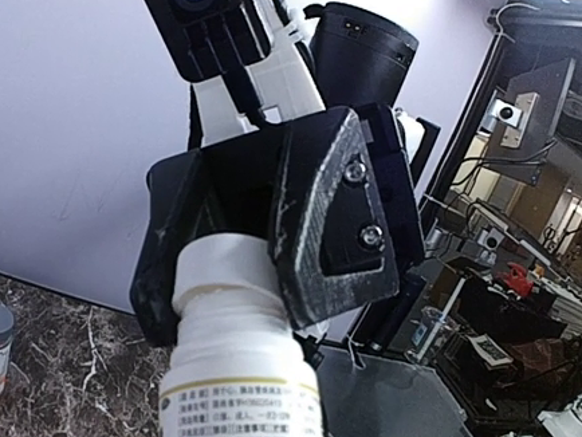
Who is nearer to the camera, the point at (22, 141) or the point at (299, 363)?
The point at (299, 363)

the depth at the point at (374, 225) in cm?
14.6 cm

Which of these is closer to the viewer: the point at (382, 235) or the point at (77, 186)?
The point at (382, 235)

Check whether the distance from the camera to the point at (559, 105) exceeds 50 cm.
Yes

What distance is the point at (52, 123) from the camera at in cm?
64.6 cm

